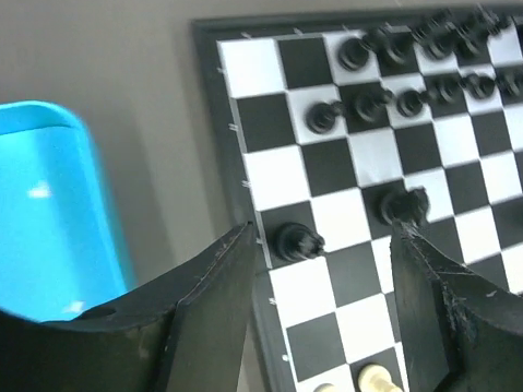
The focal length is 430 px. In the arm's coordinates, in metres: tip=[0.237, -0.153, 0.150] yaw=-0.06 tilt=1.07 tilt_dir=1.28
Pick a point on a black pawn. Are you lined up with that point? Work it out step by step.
Black pawn: at (297, 244)
Where the gripper would land if lowered vertically: (243, 238)
Gap right in the picture ≈ 0.025 m
Gap up in the picture ≈ -0.003 m
Picture right, in the arm's axes = (cos(yaw), sin(yaw)) = (cos(-0.06), sin(-0.06)) = (0.998, -0.060)
Picture up, in the arm's axes = (-sin(yaw), cos(yaw)) = (0.060, 0.998)
Move = gap right × picture right + gap up × picture up = 0.025 × (0.998, -0.060) + (-0.003) × (0.060, 0.998) = (0.025, -0.004) m
Target = tip + move = (0.237, -0.153) + (0.025, -0.004) = (0.262, -0.157) m
Distance to move = √(0.025² + (-0.004)²) = 0.025 m
Lined up (within 0.02 m)? 0.025 ≥ 0.02, so no
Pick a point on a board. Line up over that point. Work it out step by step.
Board: at (494, 156)
Where the gripper would land if lowered vertically: (243, 238)
Gap right in the picture ≈ 0.189 m
Gap up in the picture ≈ 0.064 m
Picture right, in the arm's axes = (cos(yaw), sin(yaw)) = (cos(-0.06), sin(-0.06)) = (0.998, -0.060)
Picture up, in the arm's axes = (-sin(yaw), cos(yaw)) = (0.060, 0.998)
Move = gap right × picture right + gap up × picture up = 0.189 × (0.998, -0.060) + 0.064 × (0.060, 0.998) = (0.192, 0.053) m
Target = tip + move = (0.237, -0.153) + (0.192, 0.053) = (0.429, -0.100) m
Distance to move = √(0.192² + 0.053²) = 0.199 m
Lined up to begin with (within 0.02 m)? 0.199 ≥ 0.02, so no
